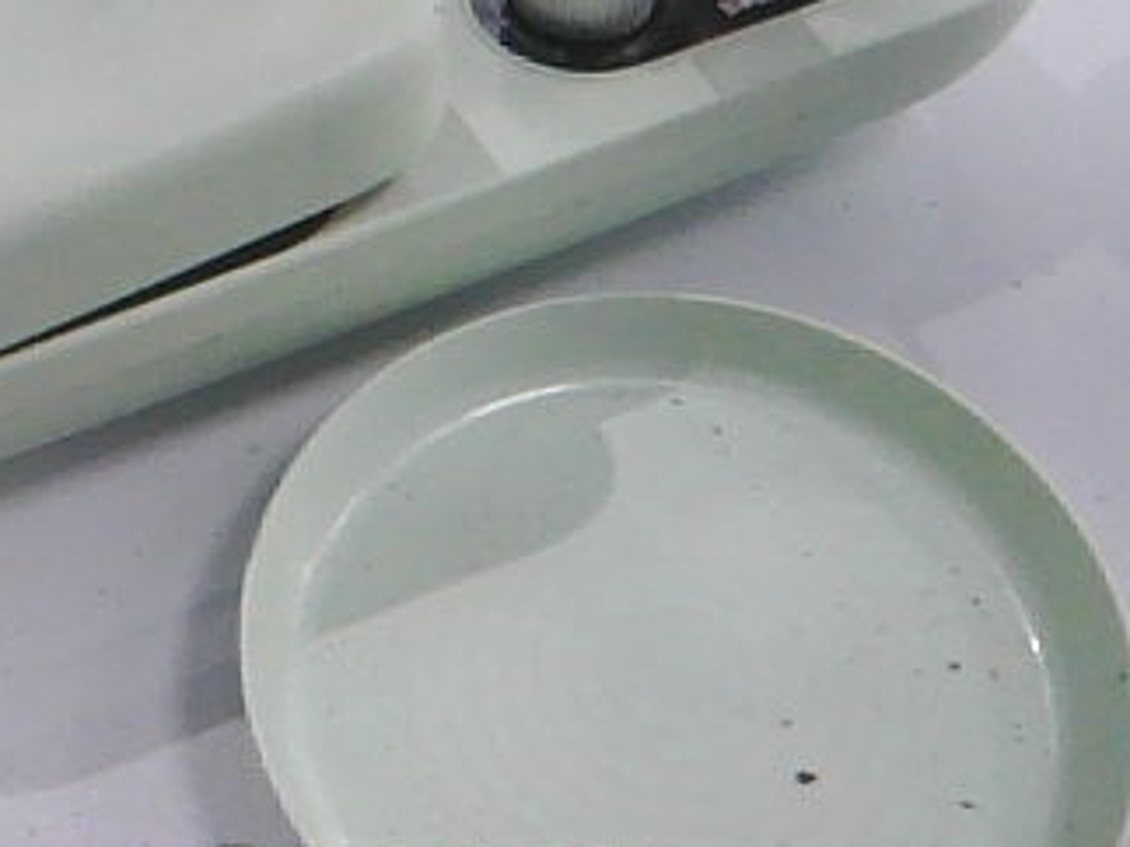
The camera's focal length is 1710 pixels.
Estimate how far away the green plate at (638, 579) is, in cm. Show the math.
Actual span ~ 18.4 cm
Opposite edges: (275, 500), (1125, 824)
Span in the image = sqrt((1125 - 275)**2 + (824 - 500)**2) = 910 px
Depth = focal length * actual span / span in the image = 1710 * 18.4 / 910 = 34.6 cm
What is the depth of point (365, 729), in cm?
35.4
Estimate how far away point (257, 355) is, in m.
0.373
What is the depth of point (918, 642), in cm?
37.4
